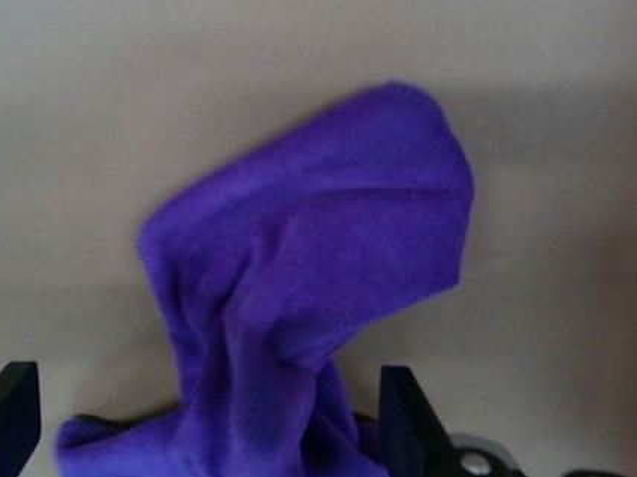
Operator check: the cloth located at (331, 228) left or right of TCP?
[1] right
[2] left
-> [1] right
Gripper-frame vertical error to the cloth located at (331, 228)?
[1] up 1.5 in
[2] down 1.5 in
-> [1] up 1.5 in
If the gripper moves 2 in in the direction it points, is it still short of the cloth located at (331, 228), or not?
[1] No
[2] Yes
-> [1] No
